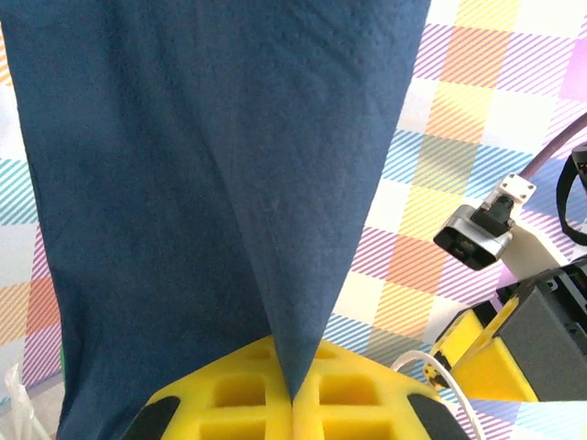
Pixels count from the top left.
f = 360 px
Can you tell how far point (296, 354) is from the camera, in meters?
0.071

Depth of point (294, 340) from the viewer, in meters?
0.071

Given 0.27 m, is point (124, 49) nearer the camera than that? Yes or no?
Yes.

i need the depth for point (277, 142)
I need it in meters.
0.072

please estimate depth for point (168, 241)
I need it in meters.
0.112

